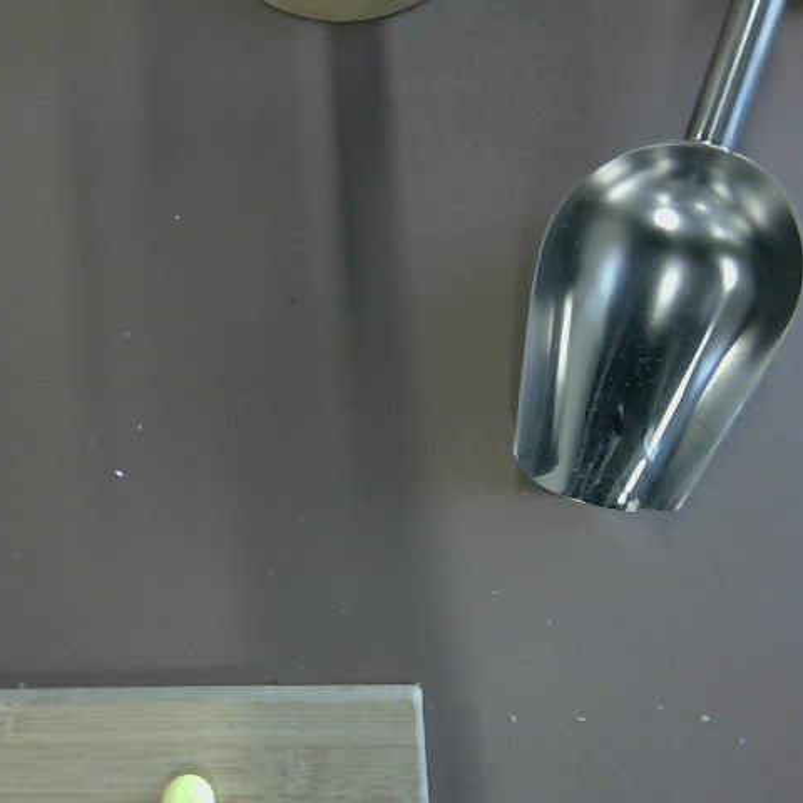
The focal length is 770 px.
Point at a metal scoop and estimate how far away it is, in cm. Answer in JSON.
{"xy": [670, 280], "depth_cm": 30.0}
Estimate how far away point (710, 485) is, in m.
0.329
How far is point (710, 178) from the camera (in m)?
0.287
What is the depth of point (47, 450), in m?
0.357
